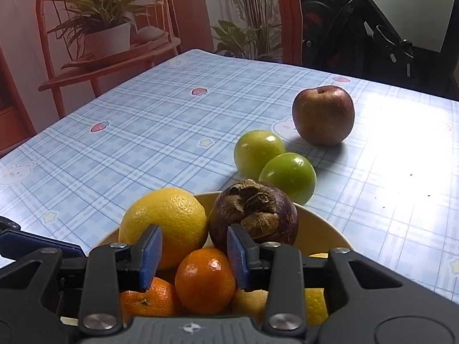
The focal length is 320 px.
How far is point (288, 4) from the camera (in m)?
1.035
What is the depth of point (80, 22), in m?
0.822
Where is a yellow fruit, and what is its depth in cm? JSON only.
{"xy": [171, 209], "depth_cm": 20.2}
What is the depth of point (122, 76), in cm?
94.9
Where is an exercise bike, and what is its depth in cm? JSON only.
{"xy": [347, 35], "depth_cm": 100.4}
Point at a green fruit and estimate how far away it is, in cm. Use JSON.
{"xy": [256, 147], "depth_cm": 26.8}
